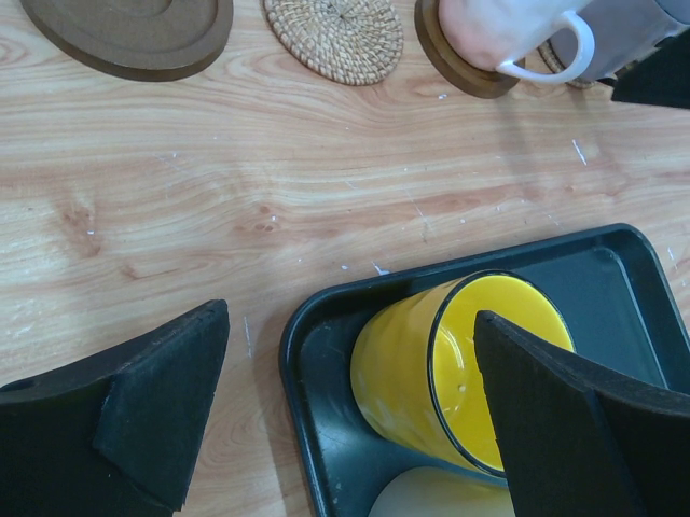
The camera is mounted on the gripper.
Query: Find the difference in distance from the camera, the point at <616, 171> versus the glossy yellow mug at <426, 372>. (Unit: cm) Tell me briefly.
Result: I'd say 24 cm.
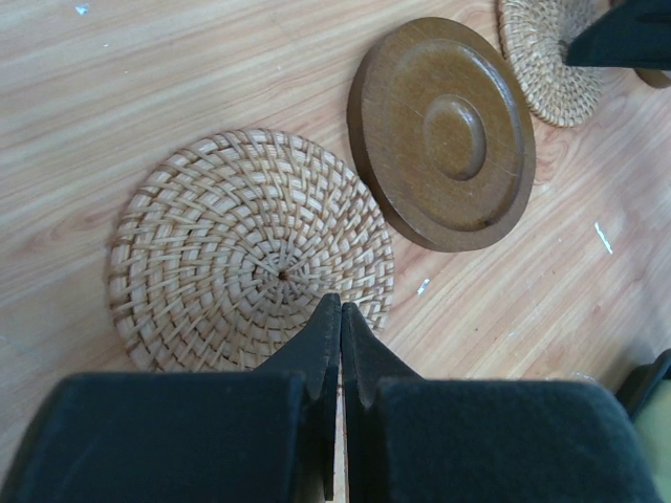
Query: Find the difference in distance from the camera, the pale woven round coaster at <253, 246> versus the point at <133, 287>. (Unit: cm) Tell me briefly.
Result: I'd say 2 cm.
